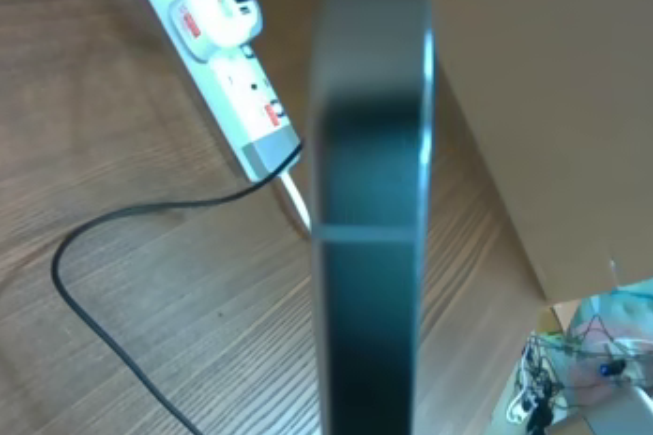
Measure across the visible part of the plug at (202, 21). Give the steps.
Physical size ≈ 6.0 cm
Endpoints: (176, 35), (247, 0)
Size in the image = √((247 − 176)² + (35 − 0)²) = 79 px
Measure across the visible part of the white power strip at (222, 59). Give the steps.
Physical size ≈ 5.4 cm
Endpoints: (193, 76), (248, 46)
Size in the image = √((248 − 193)² + (76 − 46)²) = 63 px
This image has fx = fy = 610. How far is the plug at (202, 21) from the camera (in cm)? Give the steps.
Depth = focal length × physical size / size in the image = 610 × 6.0 / 79 = 46.3 cm
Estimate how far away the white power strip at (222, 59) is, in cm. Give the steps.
Depth = focal length × physical size / size in the image = 610 × 5.4 / 63 = 52.3 cm
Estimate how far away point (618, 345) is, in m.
2.481
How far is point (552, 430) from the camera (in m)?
0.137
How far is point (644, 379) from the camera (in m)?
2.433
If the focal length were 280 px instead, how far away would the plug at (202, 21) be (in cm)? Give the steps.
Depth = focal length × physical size / size in the image = 280 × 6.0 / 79 = 21.3 cm
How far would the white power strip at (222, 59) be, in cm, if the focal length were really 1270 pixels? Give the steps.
Depth = focal length × physical size / size in the image = 1270 × 5.4 / 63 = 108.9 cm
